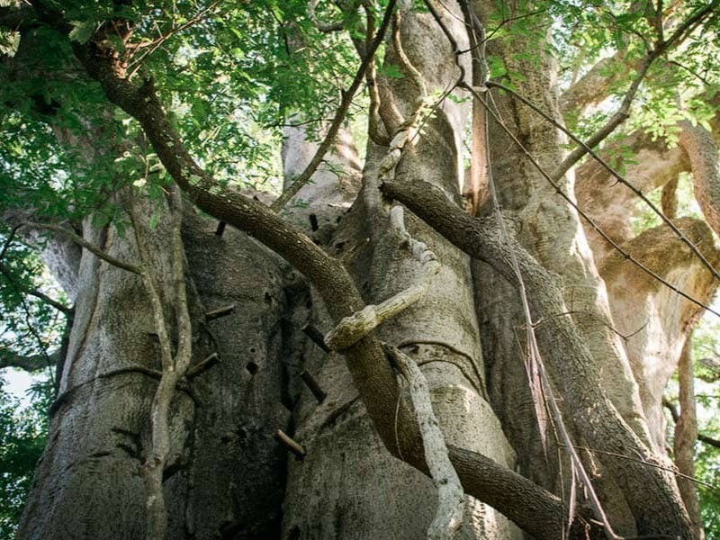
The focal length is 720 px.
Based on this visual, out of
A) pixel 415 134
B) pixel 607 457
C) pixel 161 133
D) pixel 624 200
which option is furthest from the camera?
pixel 624 200

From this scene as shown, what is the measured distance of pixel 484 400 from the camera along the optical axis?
3.11 m

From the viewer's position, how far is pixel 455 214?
129 inches

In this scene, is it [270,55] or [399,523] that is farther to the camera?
[270,55]

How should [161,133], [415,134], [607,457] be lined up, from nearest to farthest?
[607,457] < [161,133] < [415,134]

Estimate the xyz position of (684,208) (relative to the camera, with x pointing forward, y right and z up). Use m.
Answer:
(8.62, 3.87, 0.74)

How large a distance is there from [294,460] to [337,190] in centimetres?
272

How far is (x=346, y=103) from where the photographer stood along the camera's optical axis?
3.39 m

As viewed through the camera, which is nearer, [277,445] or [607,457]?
[607,457]

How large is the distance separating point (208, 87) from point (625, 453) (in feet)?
9.76

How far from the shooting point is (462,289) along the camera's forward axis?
369 cm

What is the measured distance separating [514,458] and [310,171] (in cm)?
159

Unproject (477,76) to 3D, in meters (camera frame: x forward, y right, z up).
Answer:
(3.22, 0.52, 0.86)

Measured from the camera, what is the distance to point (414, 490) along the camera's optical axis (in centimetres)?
266

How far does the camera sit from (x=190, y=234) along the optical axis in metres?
4.27

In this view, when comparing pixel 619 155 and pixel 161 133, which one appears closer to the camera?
pixel 161 133

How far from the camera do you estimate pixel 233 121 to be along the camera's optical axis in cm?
438

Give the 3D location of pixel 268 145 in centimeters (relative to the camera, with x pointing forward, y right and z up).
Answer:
(493, -62, 85)

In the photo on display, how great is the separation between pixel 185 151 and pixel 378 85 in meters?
1.95

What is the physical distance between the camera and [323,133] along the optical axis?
652cm

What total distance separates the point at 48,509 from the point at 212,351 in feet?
3.55

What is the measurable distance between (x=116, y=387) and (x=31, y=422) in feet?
8.84

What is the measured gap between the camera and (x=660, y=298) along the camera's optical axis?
4.36m
